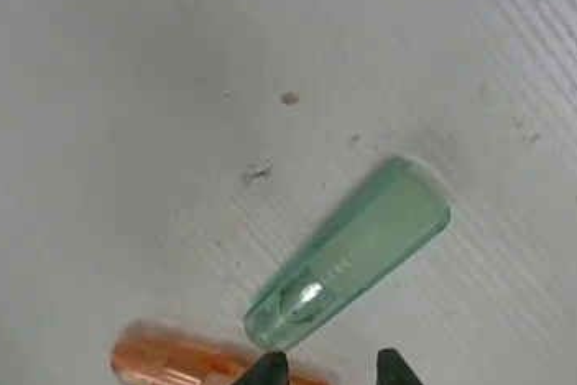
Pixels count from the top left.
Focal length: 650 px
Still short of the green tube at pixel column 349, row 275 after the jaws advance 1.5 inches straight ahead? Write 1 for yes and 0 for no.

1

